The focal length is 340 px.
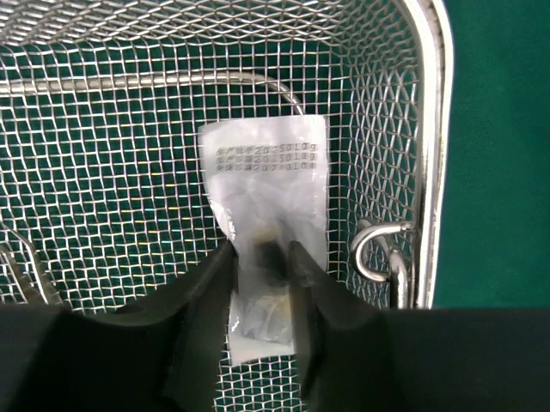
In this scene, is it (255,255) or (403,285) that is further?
(255,255)

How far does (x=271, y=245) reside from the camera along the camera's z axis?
0.145m

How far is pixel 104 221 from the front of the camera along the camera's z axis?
0.145 meters

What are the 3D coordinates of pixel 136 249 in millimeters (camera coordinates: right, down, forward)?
(-62, 17, 150)

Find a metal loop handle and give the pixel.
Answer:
(378, 253)

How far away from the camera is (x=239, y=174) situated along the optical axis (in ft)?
0.434

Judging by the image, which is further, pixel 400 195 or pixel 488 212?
pixel 488 212

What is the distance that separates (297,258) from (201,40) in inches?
3.49

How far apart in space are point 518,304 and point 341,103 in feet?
0.476

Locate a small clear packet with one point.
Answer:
(265, 163)

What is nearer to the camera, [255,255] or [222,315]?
[222,315]

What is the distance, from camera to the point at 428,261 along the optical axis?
86 mm

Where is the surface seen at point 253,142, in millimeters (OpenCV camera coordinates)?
(-9, -26, 129)

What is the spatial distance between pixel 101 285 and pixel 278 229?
8.7cm

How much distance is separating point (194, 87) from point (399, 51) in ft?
0.258

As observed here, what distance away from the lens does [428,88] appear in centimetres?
7.4

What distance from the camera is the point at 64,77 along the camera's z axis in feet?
0.420

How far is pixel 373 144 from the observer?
0.118 metres

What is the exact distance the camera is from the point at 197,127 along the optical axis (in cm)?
13.6
